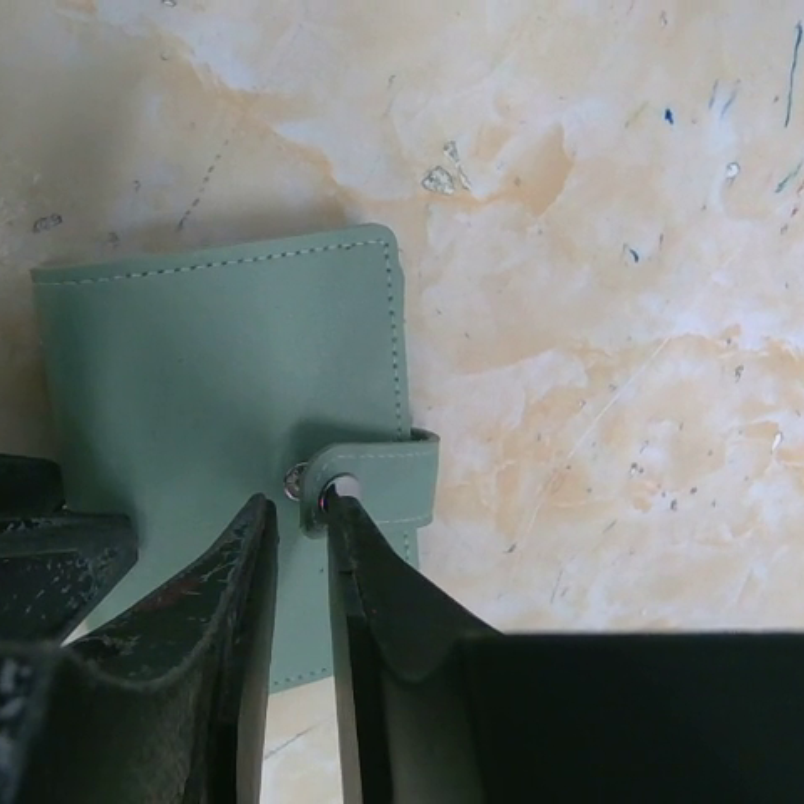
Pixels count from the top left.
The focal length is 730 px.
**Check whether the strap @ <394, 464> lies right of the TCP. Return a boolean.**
True

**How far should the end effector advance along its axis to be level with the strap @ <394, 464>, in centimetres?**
1.3 centimetres

